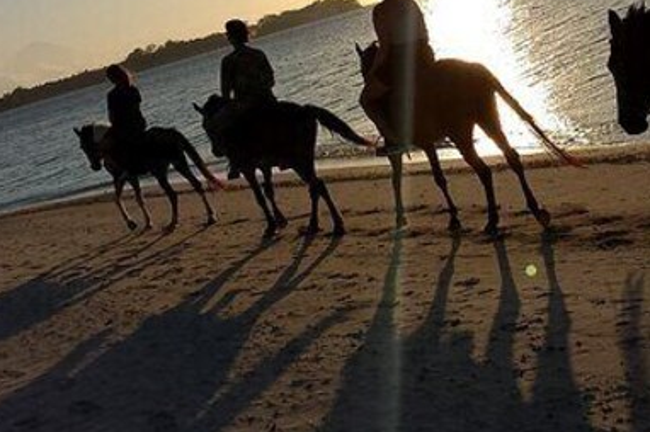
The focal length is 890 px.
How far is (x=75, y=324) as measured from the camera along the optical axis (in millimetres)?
10657

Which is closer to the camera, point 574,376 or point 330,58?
point 574,376

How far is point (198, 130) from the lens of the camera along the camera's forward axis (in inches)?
1788

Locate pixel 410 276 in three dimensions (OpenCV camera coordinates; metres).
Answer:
(0.94, 0.65, 9.76)

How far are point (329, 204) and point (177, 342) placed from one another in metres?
4.97

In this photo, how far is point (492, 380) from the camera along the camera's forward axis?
6142 mm

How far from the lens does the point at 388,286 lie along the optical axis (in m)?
9.50

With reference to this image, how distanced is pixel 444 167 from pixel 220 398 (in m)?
12.0

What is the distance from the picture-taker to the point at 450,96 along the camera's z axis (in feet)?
36.0

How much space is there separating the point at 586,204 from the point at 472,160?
1.84 m

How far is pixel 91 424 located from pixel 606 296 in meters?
4.15

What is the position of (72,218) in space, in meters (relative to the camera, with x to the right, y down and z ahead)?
(-6.16, 0.00, 23.58)

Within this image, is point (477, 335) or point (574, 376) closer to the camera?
point (574, 376)

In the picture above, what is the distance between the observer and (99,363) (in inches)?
344

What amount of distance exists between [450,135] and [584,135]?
897 centimetres

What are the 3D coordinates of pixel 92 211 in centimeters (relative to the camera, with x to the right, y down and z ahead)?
(-586, -17, 2430)

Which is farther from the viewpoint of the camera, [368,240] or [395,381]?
[368,240]

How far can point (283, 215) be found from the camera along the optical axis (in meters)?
16.4

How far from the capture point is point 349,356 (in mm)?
7280

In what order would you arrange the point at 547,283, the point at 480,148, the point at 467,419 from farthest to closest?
the point at 480,148, the point at 547,283, the point at 467,419

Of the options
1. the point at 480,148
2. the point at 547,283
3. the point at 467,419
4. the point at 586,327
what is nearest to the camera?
the point at 467,419

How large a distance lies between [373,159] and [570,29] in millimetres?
24945

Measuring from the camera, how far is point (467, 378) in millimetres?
6275
